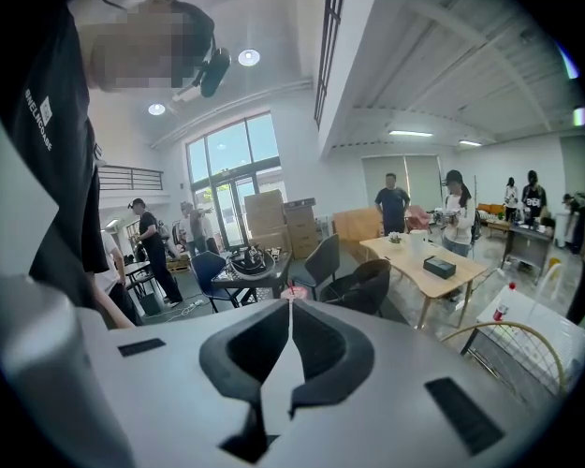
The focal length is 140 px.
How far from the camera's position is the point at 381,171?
3666 mm

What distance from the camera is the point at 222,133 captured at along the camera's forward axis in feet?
12.992

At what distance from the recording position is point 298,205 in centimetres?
273.8

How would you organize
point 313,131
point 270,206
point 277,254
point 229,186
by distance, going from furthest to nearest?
1. point 229,186
2. point 313,131
3. point 270,206
4. point 277,254

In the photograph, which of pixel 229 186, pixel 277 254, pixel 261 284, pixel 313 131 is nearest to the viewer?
pixel 261 284

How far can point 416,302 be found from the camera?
1320 mm

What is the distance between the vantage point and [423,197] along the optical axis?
360.1cm

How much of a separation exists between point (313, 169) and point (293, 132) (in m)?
1.282

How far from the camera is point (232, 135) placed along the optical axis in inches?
155.74

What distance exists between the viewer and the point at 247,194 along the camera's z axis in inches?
172.36

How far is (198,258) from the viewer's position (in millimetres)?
1329

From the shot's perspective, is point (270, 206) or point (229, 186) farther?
point (229, 186)

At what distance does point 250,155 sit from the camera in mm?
4068

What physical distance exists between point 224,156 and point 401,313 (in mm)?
5788

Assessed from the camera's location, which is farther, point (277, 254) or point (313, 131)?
point (313, 131)

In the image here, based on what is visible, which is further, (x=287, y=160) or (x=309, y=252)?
(x=287, y=160)

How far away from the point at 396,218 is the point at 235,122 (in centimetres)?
543.9

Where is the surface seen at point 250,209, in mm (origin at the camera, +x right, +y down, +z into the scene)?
(-873, -513, 2830)

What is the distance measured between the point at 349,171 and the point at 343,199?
84.5 cm

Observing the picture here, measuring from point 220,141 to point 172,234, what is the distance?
11.911 ft

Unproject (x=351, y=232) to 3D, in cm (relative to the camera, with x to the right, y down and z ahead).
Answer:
(170.8, -3.7, 390.7)

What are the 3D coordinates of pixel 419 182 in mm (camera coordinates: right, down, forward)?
(4198, -1664, 3541)

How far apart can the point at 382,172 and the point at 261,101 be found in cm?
436.9
